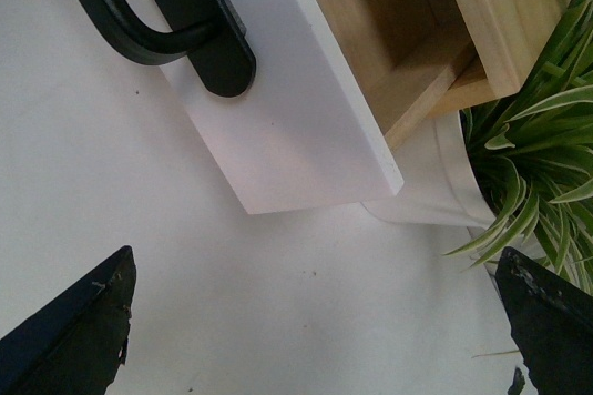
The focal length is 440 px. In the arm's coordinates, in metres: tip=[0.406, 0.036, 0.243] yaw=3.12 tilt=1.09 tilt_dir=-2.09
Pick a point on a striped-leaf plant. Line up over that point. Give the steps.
Striped-leaf plant: at (560, 143)
Where the gripper would land: (27, 293)
Error right in the picture ≈ 0.263 m
Error up in the picture ≈ 0.109 m
Picture right, in the arm's axes = (cos(yaw), sin(yaw)) = (cos(3.12), sin(3.12)) = (-1.000, 0.022)
Picture up, in the arm's axes = (-sin(yaw), cos(yaw)) = (-0.022, -1.000)
Move = error right × picture right + error up × picture up = 0.263 × (-1.000, 0.022) + 0.109 × (-0.022, -1.000) = (-0.265, -0.103) m
New position = tip + move = (0.406, 0.036) + (-0.265, -0.103) = (0.141, -0.067) m
Length of the move = √((-0.265)² + (-0.103)²) = 0.284 m
Lined up to begin with (within 0.02 m)? 0.284 ≥ 0.02, so no
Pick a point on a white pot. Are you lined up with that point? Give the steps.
White pot: at (438, 189)
Where the gripper would land: (27, 293)
Error right in the picture ≈ 0.257 m
Error up in the picture ≈ 0.094 m
Picture right, in the arm's axes = (cos(yaw), sin(yaw)) = (cos(3.12), sin(3.12)) = (-1.000, 0.022)
Picture up, in the arm's axes = (-sin(yaw), cos(yaw)) = (-0.022, -1.000)
Move = error right × picture right + error up × picture up = 0.257 × (-1.000, 0.022) + 0.094 × (-0.022, -1.000) = (-0.259, -0.088) m
New position = tip + move = (0.406, 0.036) + (-0.259, -0.088) = (0.147, -0.052) m
Length of the move = √((-0.259)² + (-0.088)²) = 0.274 m
Lined up (within 0.02 m)? 0.274 ≥ 0.02, so no
